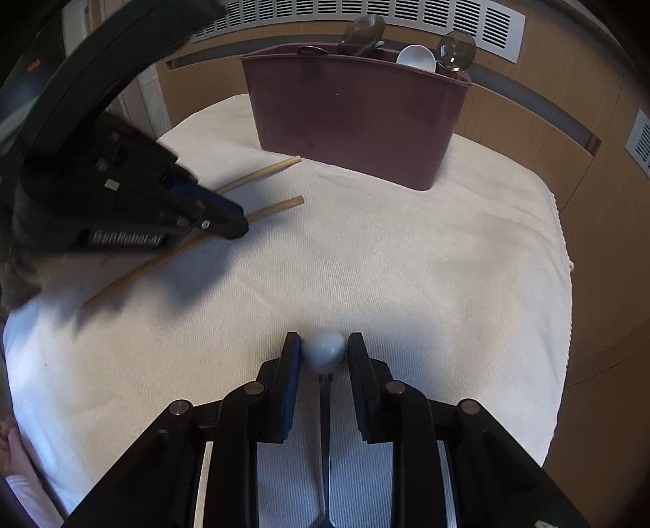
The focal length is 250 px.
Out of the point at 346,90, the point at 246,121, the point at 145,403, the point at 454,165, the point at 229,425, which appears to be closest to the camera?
the point at 229,425

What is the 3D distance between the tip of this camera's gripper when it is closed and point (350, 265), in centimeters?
5.1

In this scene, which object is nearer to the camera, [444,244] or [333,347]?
[333,347]

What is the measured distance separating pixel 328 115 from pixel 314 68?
42 mm

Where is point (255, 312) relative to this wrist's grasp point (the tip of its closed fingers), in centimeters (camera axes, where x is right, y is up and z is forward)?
(-3.9, 1.6, 0.7)

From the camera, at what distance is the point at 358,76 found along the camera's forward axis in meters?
0.131

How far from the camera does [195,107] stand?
46.0 centimetres

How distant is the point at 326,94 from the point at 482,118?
0.753 ft

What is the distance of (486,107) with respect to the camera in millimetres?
214

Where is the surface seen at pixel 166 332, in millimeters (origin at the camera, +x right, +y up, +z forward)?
(-95, -35, 128)

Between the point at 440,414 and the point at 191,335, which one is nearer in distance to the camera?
the point at 440,414

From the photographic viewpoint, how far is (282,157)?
220 millimetres

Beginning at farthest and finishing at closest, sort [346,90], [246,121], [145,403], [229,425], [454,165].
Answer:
1. [246,121]
2. [454,165]
3. [346,90]
4. [145,403]
5. [229,425]

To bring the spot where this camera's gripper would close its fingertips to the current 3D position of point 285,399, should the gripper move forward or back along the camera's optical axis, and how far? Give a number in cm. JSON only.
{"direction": "back", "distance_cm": 5.4}

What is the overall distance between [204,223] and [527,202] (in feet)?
0.933

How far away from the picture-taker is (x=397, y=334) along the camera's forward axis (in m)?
0.128

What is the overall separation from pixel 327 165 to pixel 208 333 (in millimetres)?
170

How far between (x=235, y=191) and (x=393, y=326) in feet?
0.529

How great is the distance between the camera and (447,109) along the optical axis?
4.88 inches

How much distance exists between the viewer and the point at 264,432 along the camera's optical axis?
65 mm

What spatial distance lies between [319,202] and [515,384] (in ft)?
0.593

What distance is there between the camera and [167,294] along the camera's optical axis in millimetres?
142

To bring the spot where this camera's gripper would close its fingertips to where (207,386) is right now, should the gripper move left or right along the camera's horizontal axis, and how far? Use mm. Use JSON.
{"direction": "left", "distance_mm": 62}

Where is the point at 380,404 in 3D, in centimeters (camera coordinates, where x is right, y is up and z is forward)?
(1.8, -4.2, 7.2)

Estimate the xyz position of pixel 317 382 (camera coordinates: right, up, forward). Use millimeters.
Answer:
(-3, -53, 116)

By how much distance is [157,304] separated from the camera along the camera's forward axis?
138 millimetres

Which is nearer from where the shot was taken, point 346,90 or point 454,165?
point 346,90
